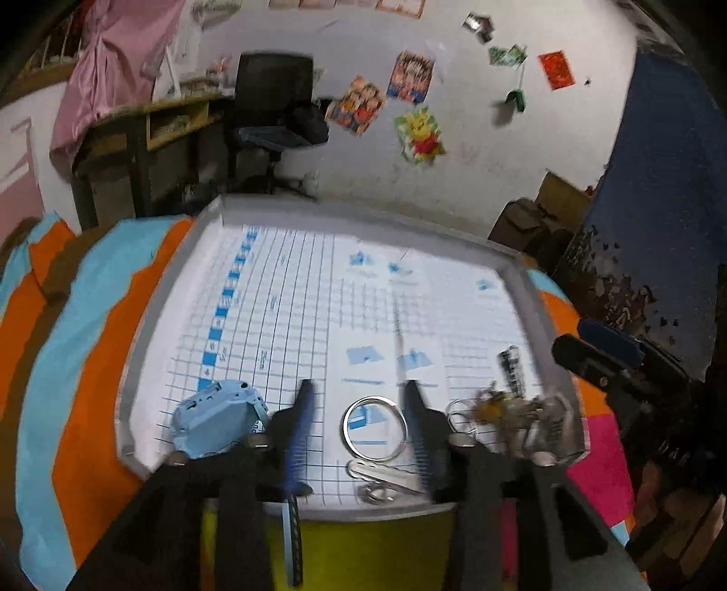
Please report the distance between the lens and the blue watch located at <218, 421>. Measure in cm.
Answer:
12
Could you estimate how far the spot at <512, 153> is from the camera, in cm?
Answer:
168
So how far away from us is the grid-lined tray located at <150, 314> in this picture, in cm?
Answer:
15
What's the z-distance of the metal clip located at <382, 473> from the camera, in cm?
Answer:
16
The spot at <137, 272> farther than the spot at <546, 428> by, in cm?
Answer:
13
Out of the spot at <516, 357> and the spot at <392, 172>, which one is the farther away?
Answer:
spot at <392, 172>
